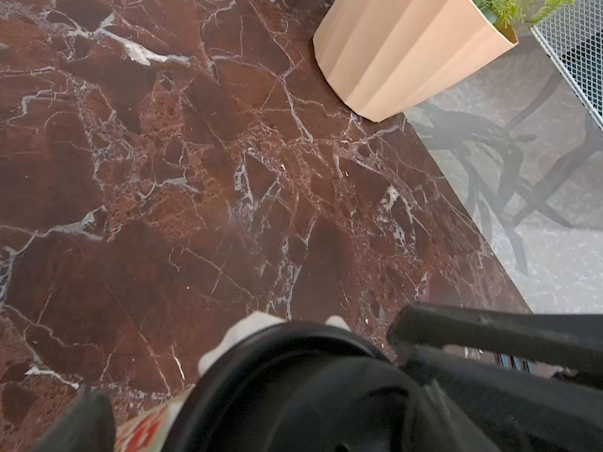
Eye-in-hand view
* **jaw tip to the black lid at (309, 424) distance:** 0.8 inches.
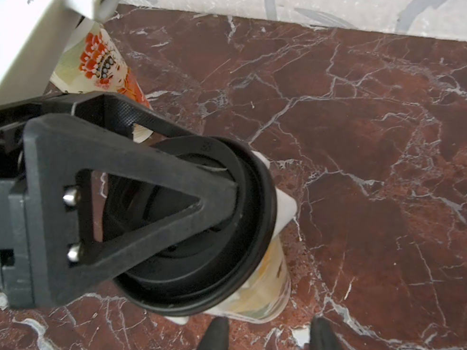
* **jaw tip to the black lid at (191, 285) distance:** 2.3 inches.
